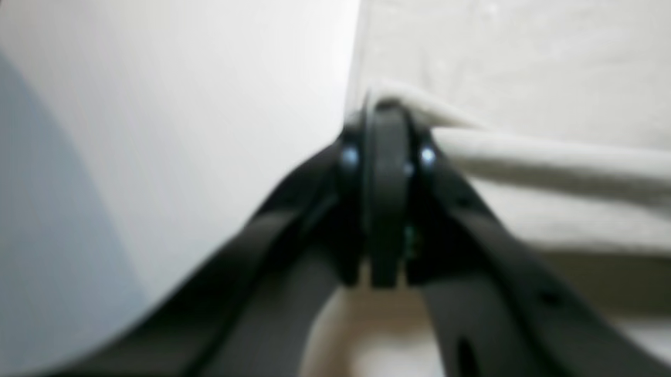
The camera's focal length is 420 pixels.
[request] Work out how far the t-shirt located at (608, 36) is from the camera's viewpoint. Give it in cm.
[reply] It's 21.4 centimetres away.
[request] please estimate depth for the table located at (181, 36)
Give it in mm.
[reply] Somewhere near 233 millimetres.
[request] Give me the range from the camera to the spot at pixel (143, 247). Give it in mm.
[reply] Maybe 214 millimetres.
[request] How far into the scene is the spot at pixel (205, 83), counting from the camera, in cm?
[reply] It's roughly 22.7 centimetres from the lens.
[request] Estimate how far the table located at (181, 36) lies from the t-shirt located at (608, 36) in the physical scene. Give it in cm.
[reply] Estimated: 23.5 centimetres.
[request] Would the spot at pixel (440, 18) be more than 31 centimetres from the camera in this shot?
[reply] no
